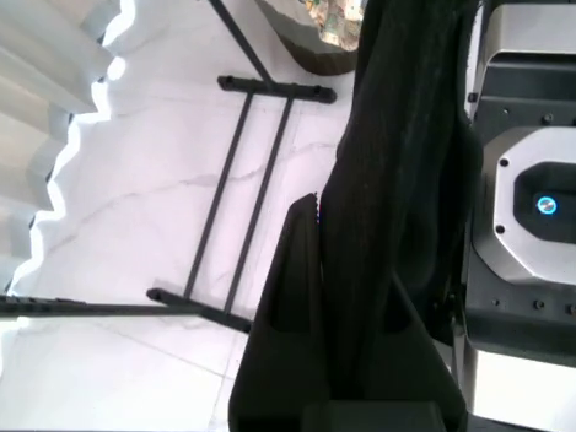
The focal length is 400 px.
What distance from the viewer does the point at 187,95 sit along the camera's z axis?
1.370m

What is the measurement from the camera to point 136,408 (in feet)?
3.755

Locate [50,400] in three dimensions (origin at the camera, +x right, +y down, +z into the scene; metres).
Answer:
(-0.741, 0.578, 1.229)

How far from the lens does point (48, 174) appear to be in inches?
55.34

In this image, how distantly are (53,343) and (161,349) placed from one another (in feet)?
1.324

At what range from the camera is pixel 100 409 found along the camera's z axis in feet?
3.860

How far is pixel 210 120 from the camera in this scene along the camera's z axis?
4.327 ft

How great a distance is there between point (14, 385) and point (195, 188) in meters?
0.876

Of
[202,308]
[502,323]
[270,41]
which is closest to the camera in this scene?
[502,323]

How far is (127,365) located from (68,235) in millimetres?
503

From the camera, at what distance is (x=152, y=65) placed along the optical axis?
56.73 inches

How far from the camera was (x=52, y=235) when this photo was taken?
4.530 feet

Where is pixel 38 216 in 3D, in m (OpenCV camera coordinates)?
(-0.859, 0.003, 1.365)

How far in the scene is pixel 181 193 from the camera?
128.3cm

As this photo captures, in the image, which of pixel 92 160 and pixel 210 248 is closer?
pixel 210 248

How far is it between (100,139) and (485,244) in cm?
140.5

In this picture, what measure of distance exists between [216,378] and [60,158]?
3.133ft

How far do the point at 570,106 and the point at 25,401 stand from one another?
1574mm

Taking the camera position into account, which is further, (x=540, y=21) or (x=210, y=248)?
(x=210, y=248)

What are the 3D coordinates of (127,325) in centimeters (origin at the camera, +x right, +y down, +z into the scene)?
(-49.5, 33.9, 122.1)

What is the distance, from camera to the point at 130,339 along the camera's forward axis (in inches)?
47.42

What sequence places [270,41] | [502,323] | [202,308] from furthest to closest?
[270,41] → [202,308] → [502,323]

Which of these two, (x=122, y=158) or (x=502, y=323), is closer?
(x=502, y=323)
